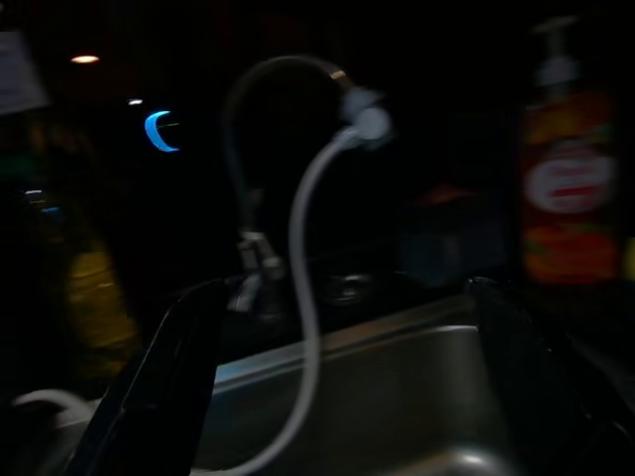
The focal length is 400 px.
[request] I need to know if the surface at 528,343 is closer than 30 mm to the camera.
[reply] no
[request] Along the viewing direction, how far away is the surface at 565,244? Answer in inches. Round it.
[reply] 16 in
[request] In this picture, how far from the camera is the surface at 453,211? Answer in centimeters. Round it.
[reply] 48 cm
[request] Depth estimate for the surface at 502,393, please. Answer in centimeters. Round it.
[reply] 9 cm
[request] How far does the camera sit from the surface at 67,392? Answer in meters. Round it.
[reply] 0.44 m
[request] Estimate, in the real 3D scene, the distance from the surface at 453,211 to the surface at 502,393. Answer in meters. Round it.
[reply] 0.42 m
